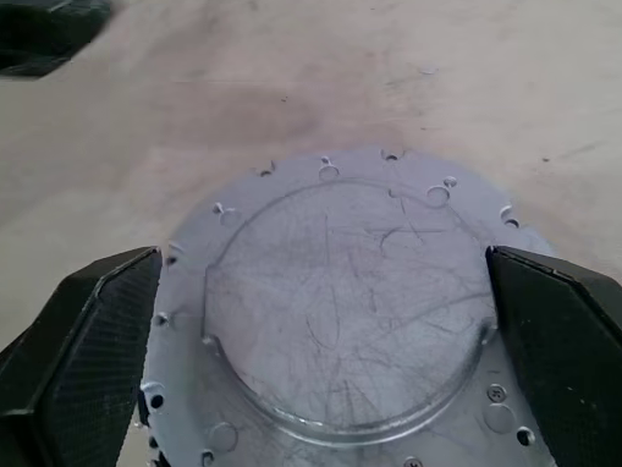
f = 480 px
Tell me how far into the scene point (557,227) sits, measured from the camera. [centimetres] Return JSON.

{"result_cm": 13.2}

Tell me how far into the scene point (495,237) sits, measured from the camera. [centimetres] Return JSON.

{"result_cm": 10.7}

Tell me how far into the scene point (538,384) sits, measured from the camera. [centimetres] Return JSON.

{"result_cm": 8.4}

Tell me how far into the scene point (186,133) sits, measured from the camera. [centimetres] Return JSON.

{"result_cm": 19.4}

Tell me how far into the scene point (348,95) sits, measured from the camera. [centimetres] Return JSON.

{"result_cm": 17.8}

